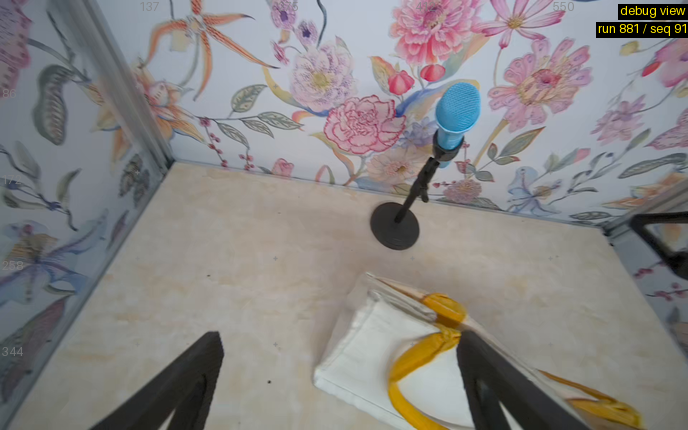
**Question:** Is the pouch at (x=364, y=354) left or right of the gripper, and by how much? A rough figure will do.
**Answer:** Right: 0.03 m.

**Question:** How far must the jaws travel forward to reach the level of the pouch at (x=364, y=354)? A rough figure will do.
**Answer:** 0.12 m.

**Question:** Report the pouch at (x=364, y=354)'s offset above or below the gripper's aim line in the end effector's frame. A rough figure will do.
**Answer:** Down: 0.18 m.

